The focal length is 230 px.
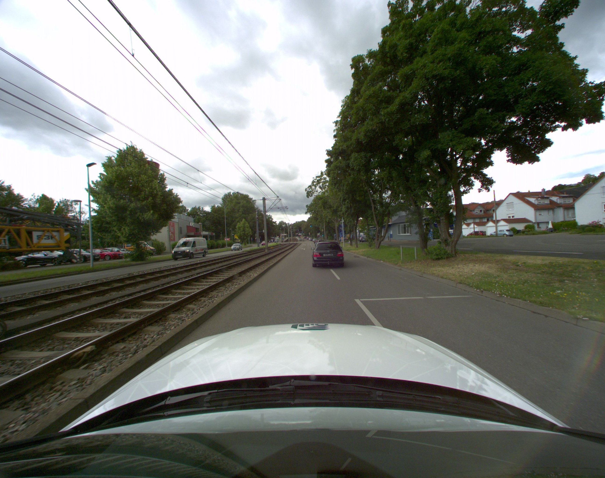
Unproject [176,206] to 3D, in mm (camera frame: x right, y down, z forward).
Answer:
(-14144, -3274, 24498)

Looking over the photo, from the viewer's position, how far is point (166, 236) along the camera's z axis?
46121 millimetres

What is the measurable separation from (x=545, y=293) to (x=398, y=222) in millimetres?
7753

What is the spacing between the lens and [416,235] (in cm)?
1209

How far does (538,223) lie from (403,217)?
60.5 metres

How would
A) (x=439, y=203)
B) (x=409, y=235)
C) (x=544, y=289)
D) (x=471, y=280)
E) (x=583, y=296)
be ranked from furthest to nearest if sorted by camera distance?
(x=409, y=235), (x=439, y=203), (x=471, y=280), (x=544, y=289), (x=583, y=296)

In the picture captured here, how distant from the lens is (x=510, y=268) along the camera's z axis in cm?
757

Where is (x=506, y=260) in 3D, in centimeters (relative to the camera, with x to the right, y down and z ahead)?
(746, 85, 845)

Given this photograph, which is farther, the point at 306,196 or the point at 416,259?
the point at 306,196

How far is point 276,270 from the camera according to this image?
451 inches

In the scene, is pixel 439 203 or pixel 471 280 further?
pixel 439 203

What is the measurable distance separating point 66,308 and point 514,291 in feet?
34.7

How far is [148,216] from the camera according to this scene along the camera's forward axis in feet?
69.3

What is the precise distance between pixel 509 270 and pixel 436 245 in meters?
3.95

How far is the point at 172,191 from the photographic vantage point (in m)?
24.2

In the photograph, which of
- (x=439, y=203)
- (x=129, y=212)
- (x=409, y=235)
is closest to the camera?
(x=439, y=203)

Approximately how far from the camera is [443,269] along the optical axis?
875cm

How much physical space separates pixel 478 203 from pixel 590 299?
85227mm

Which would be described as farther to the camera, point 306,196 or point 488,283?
point 306,196

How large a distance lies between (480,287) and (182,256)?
27.0 m

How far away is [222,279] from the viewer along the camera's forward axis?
30.9 feet

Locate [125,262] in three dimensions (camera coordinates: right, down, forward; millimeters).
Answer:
(-17812, 2424, 22238)

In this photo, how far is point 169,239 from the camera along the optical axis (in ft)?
129
